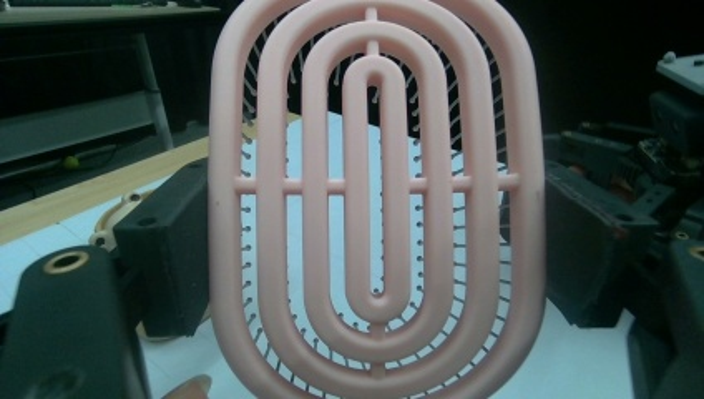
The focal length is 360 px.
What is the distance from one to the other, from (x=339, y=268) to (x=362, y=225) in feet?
0.793

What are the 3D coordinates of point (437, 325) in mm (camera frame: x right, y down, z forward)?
(18, 26, 75)

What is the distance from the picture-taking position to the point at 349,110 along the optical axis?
0.078 metres

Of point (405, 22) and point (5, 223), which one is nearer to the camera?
point (405, 22)

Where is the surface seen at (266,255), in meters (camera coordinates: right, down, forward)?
(-0.017, 0.011, 0.072)

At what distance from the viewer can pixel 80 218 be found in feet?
1.149

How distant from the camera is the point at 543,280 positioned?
76 millimetres

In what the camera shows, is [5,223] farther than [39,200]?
No

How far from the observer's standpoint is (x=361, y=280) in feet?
0.246

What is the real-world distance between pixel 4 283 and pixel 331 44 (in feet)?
1.137

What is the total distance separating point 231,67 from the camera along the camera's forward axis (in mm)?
74

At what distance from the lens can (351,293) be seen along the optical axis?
7.5 cm

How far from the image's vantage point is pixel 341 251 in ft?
1.080

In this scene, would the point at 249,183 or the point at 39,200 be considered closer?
the point at 249,183

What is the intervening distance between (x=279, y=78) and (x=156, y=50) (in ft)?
5.998

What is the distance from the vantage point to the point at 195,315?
0.071 m
